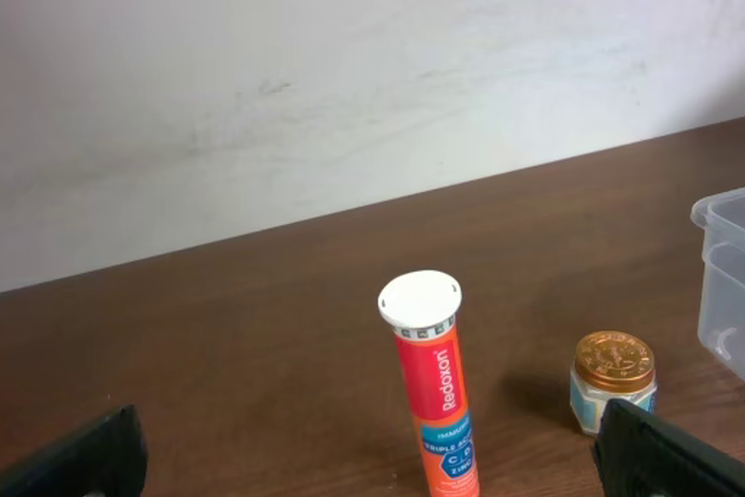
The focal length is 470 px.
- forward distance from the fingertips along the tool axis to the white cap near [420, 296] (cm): 8.7
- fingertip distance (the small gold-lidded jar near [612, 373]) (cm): 19.1
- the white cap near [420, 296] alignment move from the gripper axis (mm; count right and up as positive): (18, -21)
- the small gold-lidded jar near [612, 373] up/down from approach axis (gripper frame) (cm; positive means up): -8.5
